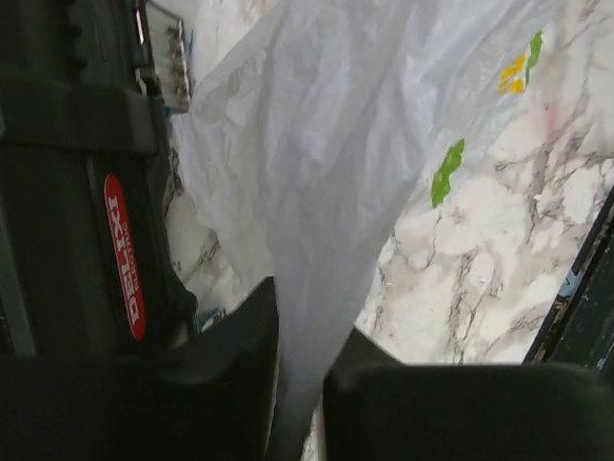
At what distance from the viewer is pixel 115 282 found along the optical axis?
7.02 inches

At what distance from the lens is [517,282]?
0.399 meters

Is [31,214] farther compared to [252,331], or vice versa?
[31,214]

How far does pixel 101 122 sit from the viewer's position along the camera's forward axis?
163 millimetres

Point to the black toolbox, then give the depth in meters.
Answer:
(65,194), 0.149 meters

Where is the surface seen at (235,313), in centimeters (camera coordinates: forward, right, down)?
(10.5, -1.8, 2.1)

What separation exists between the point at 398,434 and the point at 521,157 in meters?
0.408

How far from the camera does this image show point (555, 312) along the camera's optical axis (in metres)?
0.415

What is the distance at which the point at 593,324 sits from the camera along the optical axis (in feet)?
1.402

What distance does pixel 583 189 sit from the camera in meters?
0.399

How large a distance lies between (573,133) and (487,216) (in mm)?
116

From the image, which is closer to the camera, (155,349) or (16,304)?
(16,304)

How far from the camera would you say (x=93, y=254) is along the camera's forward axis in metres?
0.164

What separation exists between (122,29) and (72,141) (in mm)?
87

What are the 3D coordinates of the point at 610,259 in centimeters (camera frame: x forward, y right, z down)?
(42.0, 31.4, 3.0)

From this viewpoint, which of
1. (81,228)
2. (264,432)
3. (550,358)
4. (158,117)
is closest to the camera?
(264,432)

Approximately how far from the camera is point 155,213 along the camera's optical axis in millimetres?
221

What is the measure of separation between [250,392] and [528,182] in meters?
0.385
